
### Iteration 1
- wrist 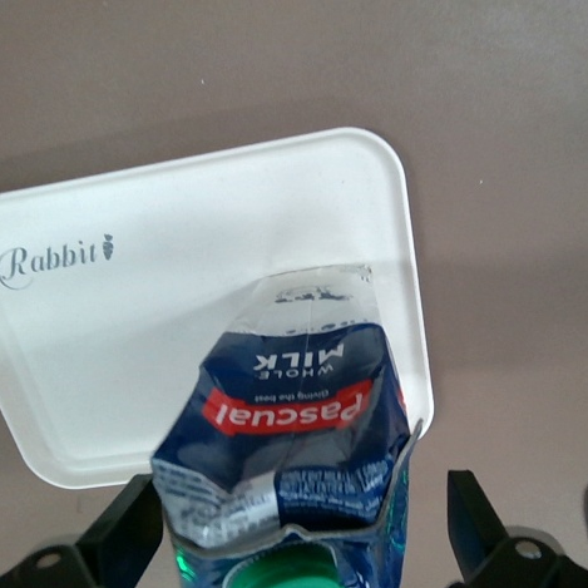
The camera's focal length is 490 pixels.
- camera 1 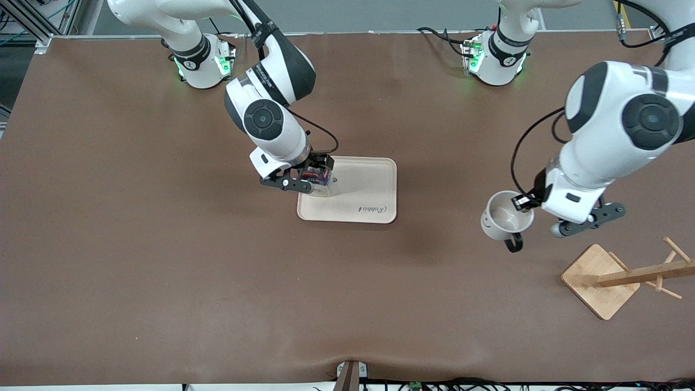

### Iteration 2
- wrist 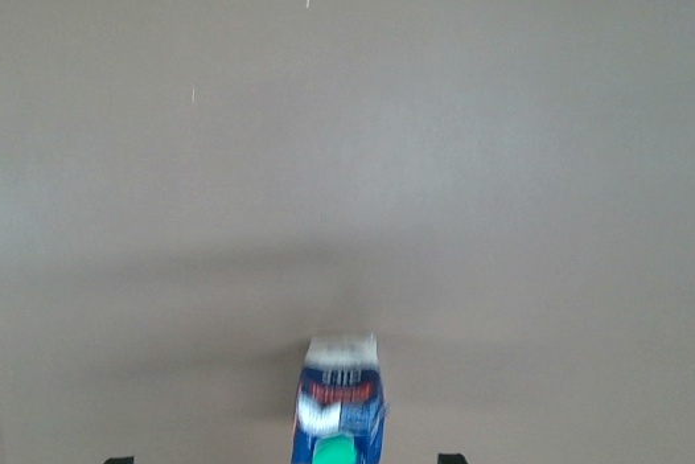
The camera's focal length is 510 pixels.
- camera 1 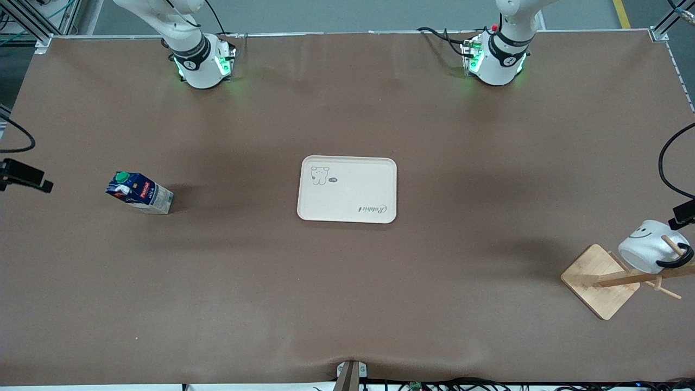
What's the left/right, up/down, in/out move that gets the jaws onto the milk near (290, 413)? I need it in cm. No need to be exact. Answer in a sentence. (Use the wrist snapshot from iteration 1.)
Seen from the gripper's frame, the fingertips reach the milk near (290, 413) by moving 0 centimeters left, 3 centimeters up and 2 centimeters back.
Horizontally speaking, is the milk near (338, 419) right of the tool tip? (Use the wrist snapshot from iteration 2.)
yes
